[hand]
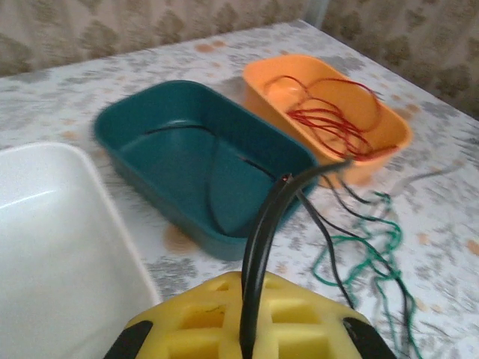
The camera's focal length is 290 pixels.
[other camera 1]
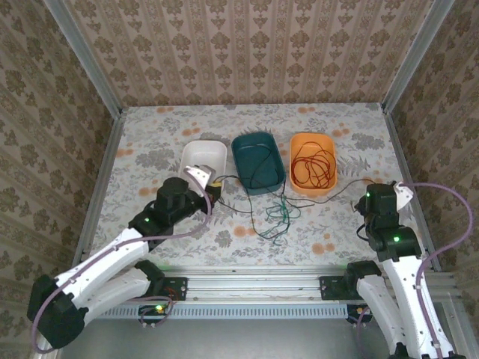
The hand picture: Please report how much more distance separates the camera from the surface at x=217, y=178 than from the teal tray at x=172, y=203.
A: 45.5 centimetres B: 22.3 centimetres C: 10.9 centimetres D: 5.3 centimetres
C
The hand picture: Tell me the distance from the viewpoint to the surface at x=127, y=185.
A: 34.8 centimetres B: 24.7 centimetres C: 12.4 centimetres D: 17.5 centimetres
A
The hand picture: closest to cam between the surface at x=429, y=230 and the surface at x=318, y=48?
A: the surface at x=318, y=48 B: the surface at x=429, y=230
B
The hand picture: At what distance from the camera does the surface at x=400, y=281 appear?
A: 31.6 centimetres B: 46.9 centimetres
A
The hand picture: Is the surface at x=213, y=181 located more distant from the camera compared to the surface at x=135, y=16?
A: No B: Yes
A
